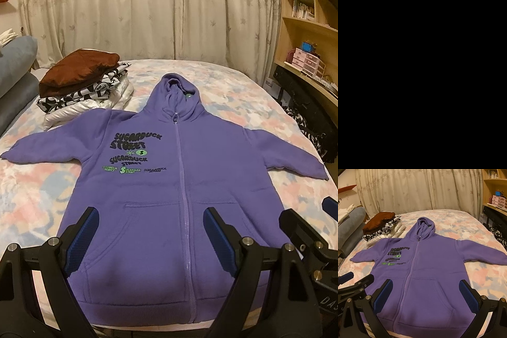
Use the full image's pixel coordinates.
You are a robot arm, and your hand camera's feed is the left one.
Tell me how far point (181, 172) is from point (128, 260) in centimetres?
22.7

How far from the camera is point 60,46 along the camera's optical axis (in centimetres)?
94.2

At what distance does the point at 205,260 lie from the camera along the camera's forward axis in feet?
0.808

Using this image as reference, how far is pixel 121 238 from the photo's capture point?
26.0cm

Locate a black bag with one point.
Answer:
[317, 130]

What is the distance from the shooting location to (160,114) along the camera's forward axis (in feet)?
1.749

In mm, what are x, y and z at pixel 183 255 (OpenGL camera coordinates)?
(28, -151, -250)

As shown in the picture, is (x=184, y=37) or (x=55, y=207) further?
(x=184, y=37)

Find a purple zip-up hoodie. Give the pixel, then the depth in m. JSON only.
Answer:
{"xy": [208, 161], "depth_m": 0.409}

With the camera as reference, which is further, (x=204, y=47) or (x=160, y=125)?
(x=204, y=47)

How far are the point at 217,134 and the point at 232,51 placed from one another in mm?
1374

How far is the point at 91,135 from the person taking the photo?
424 mm

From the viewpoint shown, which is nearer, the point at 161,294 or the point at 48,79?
the point at 161,294

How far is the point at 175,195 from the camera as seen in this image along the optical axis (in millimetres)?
333

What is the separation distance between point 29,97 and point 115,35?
974 millimetres

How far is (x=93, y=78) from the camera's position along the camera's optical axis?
0.411 m

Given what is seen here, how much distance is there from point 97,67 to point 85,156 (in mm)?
300

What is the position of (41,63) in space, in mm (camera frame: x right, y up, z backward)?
(-1298, 1115, -990)

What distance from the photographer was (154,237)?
0.269 meters

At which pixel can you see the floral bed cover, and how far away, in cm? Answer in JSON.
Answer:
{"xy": [26, 187], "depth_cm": 28.2}
